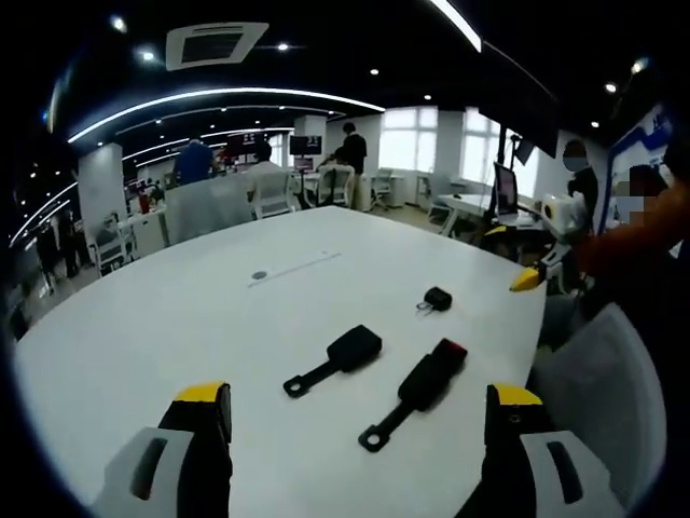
* **depth to the point at (x=183, y=285):** 0.48 metres
* **the point at (x=363, y=337) depth estimate:** 0.32 metres
* **the point at (x=484, y=155) range from camera:** 3.36 metres
* **farthest of the point at (x=428, y=357) and the point at (x=300, y=191):** the point at (x=300, y=191)
* **3D dist the point at (x=484, y=155) to the point at (x=428, y=357):** 4.52 metres
* **true distance the point at (x=183, y=285) to the point at (x=363, y=337):** 0.50 metres
